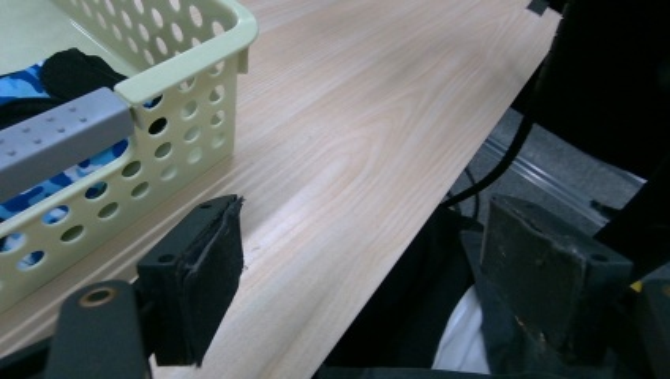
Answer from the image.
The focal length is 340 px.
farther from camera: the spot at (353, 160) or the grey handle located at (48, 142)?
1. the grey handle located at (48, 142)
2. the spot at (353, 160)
2
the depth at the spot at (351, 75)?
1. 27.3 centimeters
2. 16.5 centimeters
1
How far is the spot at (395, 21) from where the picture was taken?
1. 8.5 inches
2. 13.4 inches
2
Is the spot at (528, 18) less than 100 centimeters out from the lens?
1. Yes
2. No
1
